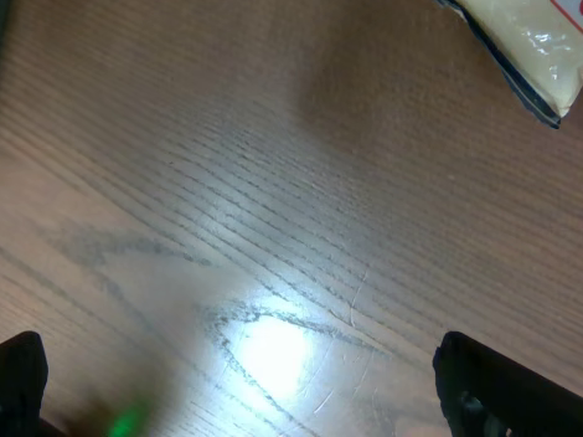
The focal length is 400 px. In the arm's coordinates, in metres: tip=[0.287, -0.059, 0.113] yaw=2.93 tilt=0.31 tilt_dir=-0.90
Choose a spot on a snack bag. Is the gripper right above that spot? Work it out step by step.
Snack bag: pixel (551, 32)
Spot straight below the gripper: (290, 219)
Error right in the image: about 0.087 m
Error up in the image: about 0.082 m
Image right, in the arm's axes = (cos(yaw), sin(yaw)) = (cos(2.93), sin(2.93)) = (-0.978, 0.210)
Image up, in the arm's axes = (-sin(yaw), cos(yaw)) = (-0.210, -0.978)
Move = error right * image right + error up * image up = 0.087 * (-0.978, 0.210) + 0.082 * (-0.210, -0.978) = (-0.102, -0.062) m
Target = tip + move = (0.287, -0.059) + (-0.102, -0.062) = (0.185, -0.121) m
Length of the move = sqrt((-0.102)^2 + (-0.062)^2) = 0.119 m
Lined up (within 0.02 m)? 0.119 >= 0.02, so no
